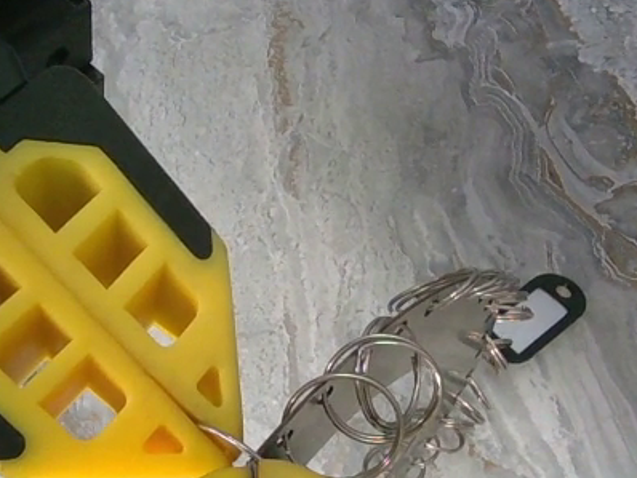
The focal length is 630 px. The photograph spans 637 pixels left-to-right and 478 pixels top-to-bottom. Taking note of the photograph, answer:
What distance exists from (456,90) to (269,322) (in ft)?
0.46

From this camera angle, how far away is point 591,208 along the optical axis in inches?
10.37

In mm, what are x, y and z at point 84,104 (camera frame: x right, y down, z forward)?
(-37, -21, 96)

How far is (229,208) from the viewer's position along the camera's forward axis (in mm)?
316

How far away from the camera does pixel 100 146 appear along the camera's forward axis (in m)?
0.10

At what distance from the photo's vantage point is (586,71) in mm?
286

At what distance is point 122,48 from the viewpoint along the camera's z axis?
0.39m

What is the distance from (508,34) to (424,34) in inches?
1.53

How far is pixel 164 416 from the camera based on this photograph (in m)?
0.10

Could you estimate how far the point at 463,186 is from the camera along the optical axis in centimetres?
28.3

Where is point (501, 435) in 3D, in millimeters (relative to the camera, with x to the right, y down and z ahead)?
(68, 74, 241)

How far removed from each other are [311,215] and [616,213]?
12.7 centimetres

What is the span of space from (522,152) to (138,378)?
0.745 feet

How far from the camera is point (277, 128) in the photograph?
1.067ft

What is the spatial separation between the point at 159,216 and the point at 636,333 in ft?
0.67

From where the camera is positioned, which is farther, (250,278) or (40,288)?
(250,278)

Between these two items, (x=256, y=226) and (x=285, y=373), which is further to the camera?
(x=256, y=226)

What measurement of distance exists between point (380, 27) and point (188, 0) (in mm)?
129

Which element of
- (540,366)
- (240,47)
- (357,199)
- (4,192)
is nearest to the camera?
(4,192)

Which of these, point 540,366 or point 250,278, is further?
point 250,278

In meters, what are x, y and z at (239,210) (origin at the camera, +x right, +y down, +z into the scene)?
(-0.040, -0.014, 0.314)

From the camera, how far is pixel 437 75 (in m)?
0.31

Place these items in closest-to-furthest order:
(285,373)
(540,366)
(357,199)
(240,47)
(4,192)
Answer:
(4,192), (540,366), (285,373), (357,199), (240,47)
